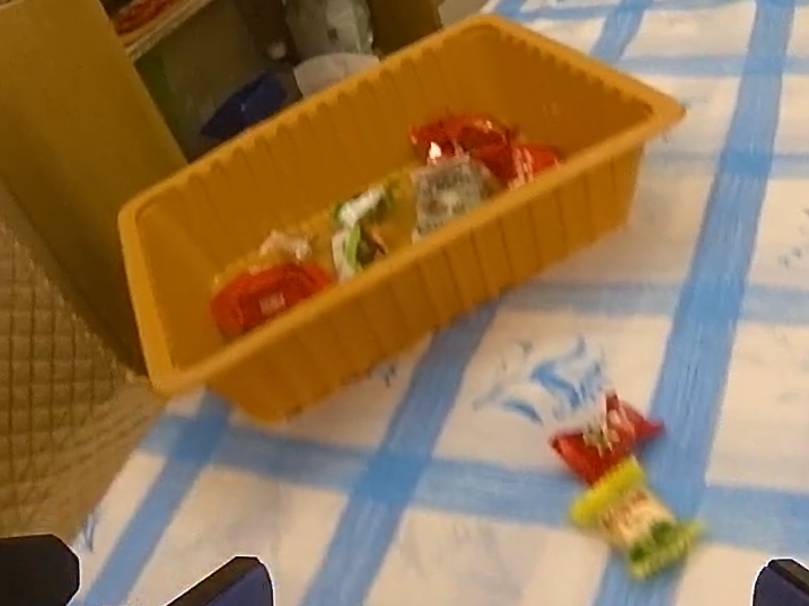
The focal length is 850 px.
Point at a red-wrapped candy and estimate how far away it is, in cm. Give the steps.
Pixel: (618, 430)
Endpoints: (567, 465), (638, 410)
Span in the image = √((638 - 567)² + (465 - 410)²) = 90 px
Real span ≈ 3.6 cm
Depth = focal length × real span / span in the image = 850 × 3.6 / 90 = 34.0 cm
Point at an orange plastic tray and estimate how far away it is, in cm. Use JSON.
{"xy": [331, 145], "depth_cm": 51.1}
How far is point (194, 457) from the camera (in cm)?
40.5
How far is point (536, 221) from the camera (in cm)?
39.5
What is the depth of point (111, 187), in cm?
95.9
